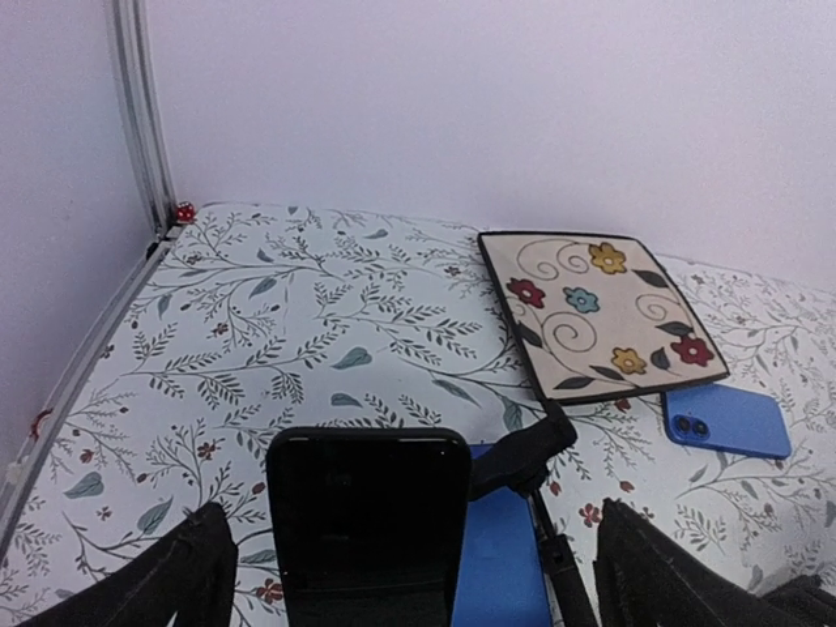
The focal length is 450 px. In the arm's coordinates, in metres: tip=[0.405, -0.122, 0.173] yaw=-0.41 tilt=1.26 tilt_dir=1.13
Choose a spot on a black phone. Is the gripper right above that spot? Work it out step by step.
Black phone: pixel (367, 502)
Where the gripper would land: (391, 595)
Gap right in the picture: about -0.012 m
Gap up in the picture: about 0.027 m
Picture right, in the arm's axes = (cos(yaw), sin(yaw)) = (cos(-0.41), sin(-0.41)) = (0.917, -0.399)
Picture up, in the arm's axes = (-sin(yaw), cos(yaw)) = (0.399, 0.917)
Move = gap right * picture right + gap up * picture up = -0.012 * (0.917, -0.399) + 0.027 * (0.399, 0.917) = (0.000, 0.030) m
Target = tip + move = (0.405, -0.122) + (0.000, 0.030) = (0.405, -0.092) m
Distance to move = sqrt(0.000^2 + 0.030^2) = 0.030 m
Lined up (within 0.02 m)? 0.030 >= 0.02, so no
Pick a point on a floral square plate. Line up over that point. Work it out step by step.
Floral square plate: pixel (605, 327)
Where the gripper would land: (391, 595)
Gap right in the picture: about 0.190 m
Gap up in the picture: about 0.233 m
Picture right, in the arm's axes = (cos(yaw), sin(yaw)) = (cos(-0.41), sin(-0.41)) = (0.917, -0.399)
Picture up, in the arm's axes = (-sin(yaw), cos(yaw)) = (0.399, 0.917)
Move = gap right * picture right + gap up * picture up = 0.190 * (0.917, -0.399) + 0.233 * (0.399, 0.917) = (0.267, 0.138) m
Target = tip + move = (0.405, -0.122) + (0.267, 0.138) = (0.672, 0.016) m
Distance to move = sqrt(0.267^2 + 0.138^2) = 0.301 m
Lined up to begin with (within 0.02 m)? 0.301 >= 0.02, so no
